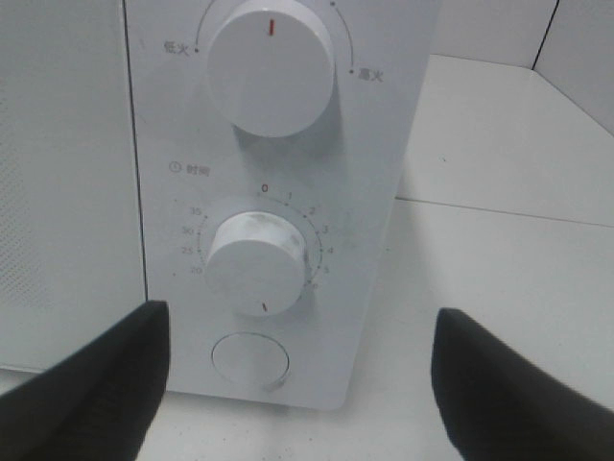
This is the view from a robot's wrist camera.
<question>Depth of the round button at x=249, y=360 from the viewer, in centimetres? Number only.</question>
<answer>22.0</answer>
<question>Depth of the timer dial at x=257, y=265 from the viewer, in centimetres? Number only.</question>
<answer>17.1</answer>
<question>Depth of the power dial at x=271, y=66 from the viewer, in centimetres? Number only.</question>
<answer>13.7</answer>
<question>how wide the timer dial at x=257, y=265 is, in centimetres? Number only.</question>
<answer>3.5</answer>
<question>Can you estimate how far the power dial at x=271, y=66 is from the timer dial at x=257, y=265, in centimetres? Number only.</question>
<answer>7.0</answer>
